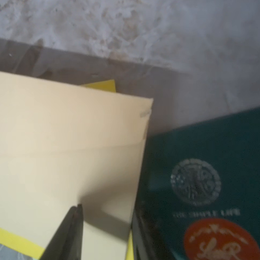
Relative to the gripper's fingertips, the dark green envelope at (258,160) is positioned 6.1 cm to the right, 3.9 cm up and 0.5 cm back.
